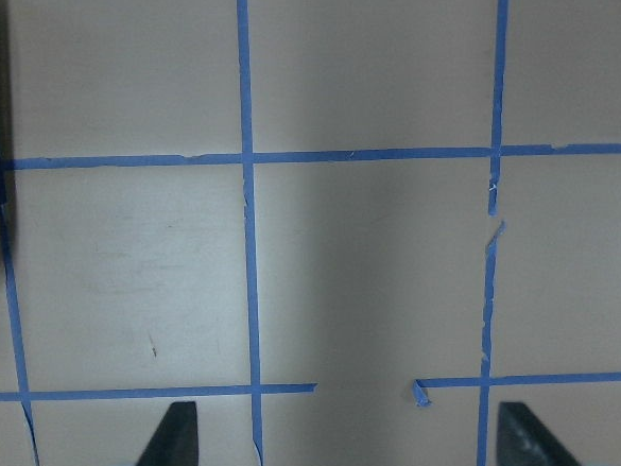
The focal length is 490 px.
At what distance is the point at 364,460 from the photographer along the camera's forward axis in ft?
1.73

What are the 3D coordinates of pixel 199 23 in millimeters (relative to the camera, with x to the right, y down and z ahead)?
(-102, -192, 453)

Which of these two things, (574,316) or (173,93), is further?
(574,316)

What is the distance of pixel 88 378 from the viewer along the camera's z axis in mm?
504

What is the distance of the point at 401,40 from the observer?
0.46 meters

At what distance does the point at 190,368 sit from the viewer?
0.51 meters

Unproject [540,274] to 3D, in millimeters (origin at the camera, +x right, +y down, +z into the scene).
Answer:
(233, 42, 499)

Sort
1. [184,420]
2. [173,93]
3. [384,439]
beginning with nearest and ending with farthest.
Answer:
[184,420] < [173,93] < [384,439]

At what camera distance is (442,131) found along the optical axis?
47.4cm

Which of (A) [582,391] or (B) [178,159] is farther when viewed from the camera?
(A) [582,391]

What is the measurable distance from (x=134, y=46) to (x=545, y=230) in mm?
433

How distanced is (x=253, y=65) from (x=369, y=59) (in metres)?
0.11

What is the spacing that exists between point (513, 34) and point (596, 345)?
1.067 ft

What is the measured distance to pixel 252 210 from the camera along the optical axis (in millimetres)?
481

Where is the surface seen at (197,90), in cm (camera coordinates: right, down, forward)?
(-10.6, -13.3, 46.2)

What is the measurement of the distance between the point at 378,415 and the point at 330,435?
2.17 inches

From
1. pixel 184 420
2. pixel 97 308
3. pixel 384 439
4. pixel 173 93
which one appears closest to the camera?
pixel 184 420

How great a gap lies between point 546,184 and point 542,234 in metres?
0.05

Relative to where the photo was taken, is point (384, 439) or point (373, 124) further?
point (384, 439)

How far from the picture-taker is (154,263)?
0.49 metres

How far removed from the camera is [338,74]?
1.520ft

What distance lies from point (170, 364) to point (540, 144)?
0.43 meters

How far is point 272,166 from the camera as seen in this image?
47.5 cm
